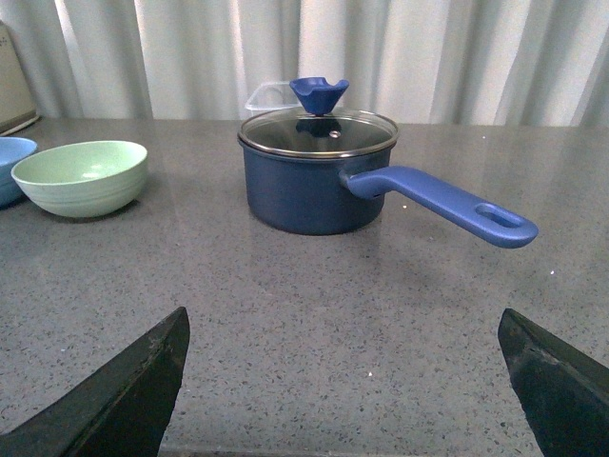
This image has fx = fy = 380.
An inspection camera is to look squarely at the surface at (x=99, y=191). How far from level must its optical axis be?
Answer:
~17°
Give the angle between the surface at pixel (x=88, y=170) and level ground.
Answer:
~68°
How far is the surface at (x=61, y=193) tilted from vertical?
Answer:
~13°
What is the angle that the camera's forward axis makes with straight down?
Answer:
~60°
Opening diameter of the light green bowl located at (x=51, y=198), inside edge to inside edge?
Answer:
~13 centimetres
